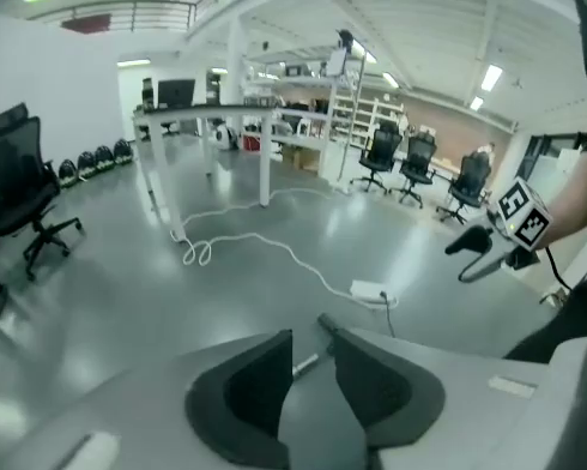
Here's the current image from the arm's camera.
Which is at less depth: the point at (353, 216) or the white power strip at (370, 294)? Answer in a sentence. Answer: In the depth comparison of the point at (353, 216) and the white power strip at (370, 294), the closer one is the white power strip at (370, 294).
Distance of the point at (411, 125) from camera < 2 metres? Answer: No.
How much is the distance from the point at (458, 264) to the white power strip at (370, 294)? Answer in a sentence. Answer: A string stretched from the point at (458, 264) to the white power strip at (370, 294) would measure 1.01 metres.
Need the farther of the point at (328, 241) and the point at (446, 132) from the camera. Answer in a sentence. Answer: Out of the point at (328, 241) and the point at (446, 132), the one further from the camera is the point at (446, 132).
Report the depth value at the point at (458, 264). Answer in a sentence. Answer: The point at (458, 264) is at a depth of 1.15 metres.
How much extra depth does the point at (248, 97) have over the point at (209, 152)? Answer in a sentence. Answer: The camera's distance to the point at (248, 97) is greater than its distance to the point at (209, 152) by 0.59 metres.
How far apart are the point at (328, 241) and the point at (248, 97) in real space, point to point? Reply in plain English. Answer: Straight-line distance, the point at (328, 241) to the point at (248, 97): 2.77 metres.
